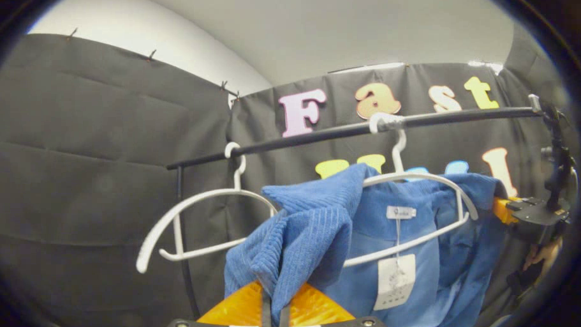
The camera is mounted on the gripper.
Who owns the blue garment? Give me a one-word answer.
Unknown

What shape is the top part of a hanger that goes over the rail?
It is a curved hook.

Between the jacket at column 307, row 234 and the black rail at column 315, row 135, what's the distance? A rough figure will do.
around 22 cm

At what distance from the camera does the jacket at column 307, row 234 appear? A rough figure will do.
around 11 cm

Measured from the camera, is pixel column 418, row 245 farther than the black rail at column 315, row 135? Write 1 for yes and 0 for no.
0

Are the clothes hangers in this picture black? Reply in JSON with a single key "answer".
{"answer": "no"}

